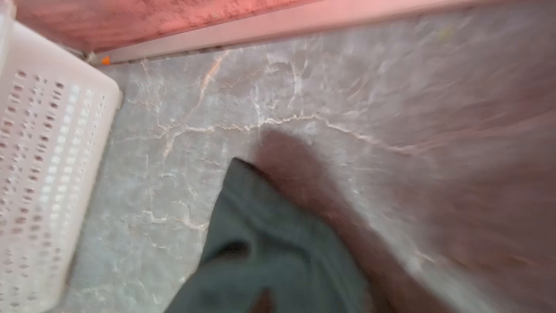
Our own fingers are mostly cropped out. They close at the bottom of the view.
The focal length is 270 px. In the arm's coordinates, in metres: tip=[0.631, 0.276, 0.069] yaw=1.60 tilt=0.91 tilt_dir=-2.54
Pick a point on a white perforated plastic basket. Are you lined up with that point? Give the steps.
White perforated plastic basket: pixel (39, 104)
Spot straight below the gripper: (359, 284)
Offset right in the picture ≈ -0.310 m
Offset up in the picture ≈ 0.138 m
Picture right, in the arm's axes = (cos(yaw), sin(yaw)) = (cos(1.60), sin(1.60)) = (-0.029, 1.000)
Picture up, in the arm's axes = (-sin(yaw), cos(yaw)) = (-1.000, -0.029)
Move = offset right * picture right + offset up * picture up = -0.310 * (-0.029, 1.000) + 0.138 * (-1.000, -0.029) = (-0.129, -0.314) m
Target = tip + move = (0.631, 0.276) + (-0.129, -0.314) = (0.502, -0.038) m
Distance to move = sqrt((-0.129)^2 + (-0.314)^2) = 0.339 m
Lined up (within 0.02 m)? 0.339 >= 0.02, so no
